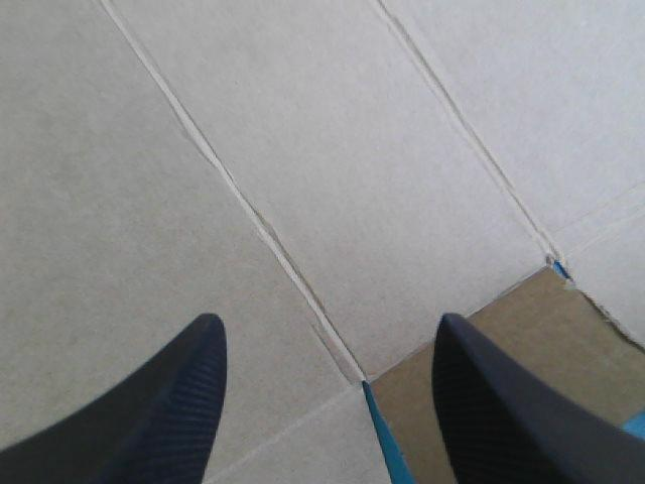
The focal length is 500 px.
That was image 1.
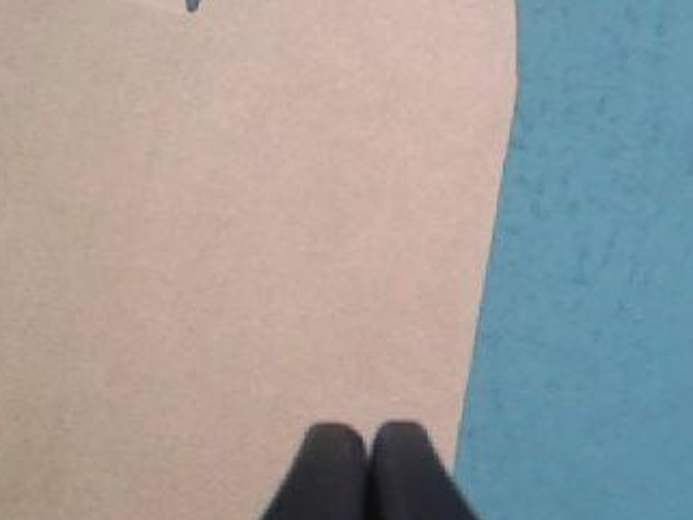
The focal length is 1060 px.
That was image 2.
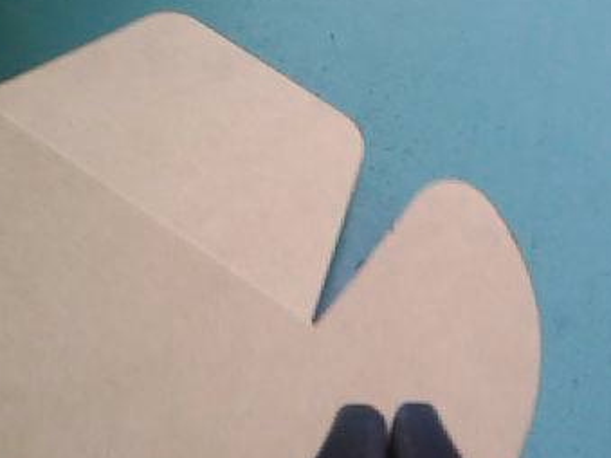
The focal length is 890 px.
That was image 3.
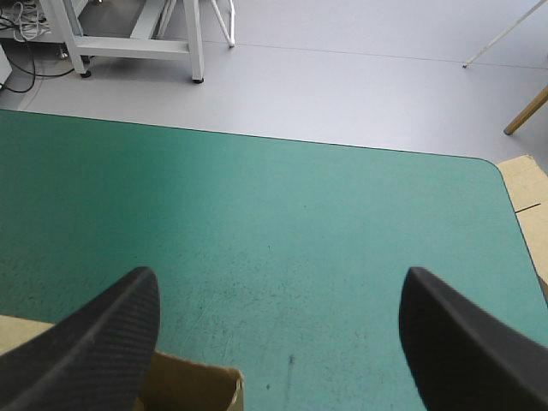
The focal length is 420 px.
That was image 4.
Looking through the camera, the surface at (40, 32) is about 171.6 cm away.
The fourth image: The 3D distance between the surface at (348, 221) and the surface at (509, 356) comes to 52.5 cm.
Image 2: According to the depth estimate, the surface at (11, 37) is 30.9 cm from the camera.
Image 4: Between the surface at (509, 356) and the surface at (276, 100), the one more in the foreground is the surface at (509, 356).
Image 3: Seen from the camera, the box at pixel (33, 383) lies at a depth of 35.9 cm.
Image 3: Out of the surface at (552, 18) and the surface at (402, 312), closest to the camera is the surface at (402, 312).
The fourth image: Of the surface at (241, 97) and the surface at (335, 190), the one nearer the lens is the surface at (335, 190).
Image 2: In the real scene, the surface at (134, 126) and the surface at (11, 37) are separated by 4.4 cm, point to point.
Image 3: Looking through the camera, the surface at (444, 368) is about 39.7 cm away.
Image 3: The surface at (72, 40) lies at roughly 46.3 cm from the camera.
